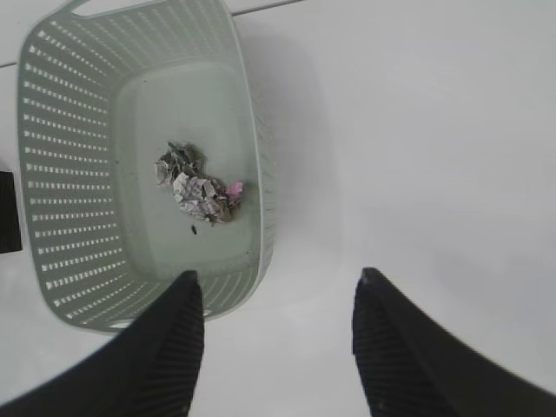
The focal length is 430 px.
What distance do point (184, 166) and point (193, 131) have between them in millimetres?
37

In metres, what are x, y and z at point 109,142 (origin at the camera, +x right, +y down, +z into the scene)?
(-0.143, -0.042, 0.361)

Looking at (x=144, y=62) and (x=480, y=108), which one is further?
(x=144, y=62)

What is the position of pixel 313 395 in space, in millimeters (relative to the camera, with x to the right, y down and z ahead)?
(26, 157, 330)

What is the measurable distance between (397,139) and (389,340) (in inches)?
10.17

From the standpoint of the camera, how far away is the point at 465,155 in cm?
31.8

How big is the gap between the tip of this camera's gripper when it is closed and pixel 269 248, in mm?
163

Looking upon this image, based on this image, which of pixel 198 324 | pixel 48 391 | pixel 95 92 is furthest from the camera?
pixel 95 92

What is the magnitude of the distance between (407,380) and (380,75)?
0.945ft

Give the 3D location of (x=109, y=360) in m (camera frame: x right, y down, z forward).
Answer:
(-0.030, 0.030, 0.075)

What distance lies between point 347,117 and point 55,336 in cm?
30.9

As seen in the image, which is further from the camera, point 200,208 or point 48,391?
point 200,208

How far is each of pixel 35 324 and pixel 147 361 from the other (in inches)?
14.37

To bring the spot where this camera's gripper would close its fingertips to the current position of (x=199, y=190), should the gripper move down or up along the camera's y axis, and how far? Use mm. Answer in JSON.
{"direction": "up", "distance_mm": 26}

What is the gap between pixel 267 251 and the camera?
10.73 inches

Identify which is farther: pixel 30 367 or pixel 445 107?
pixel 30 367

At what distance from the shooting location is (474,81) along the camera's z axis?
319 millimetres

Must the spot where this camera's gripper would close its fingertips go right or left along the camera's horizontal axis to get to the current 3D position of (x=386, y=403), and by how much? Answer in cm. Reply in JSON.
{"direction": "right", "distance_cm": 2.4}

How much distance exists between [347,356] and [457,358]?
10.65 inches

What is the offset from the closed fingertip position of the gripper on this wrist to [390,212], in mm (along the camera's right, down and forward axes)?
(86, -10, 205)

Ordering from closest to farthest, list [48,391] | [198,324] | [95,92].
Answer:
[48,391] < [198,324] < [95,92]

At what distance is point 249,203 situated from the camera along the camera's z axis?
0.344 m

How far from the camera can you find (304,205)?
338 mm

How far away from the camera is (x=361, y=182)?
0.331 metres

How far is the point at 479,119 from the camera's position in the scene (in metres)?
0.317

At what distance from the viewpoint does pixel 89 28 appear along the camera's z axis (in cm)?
30.2

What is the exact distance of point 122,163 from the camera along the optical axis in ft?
1.192
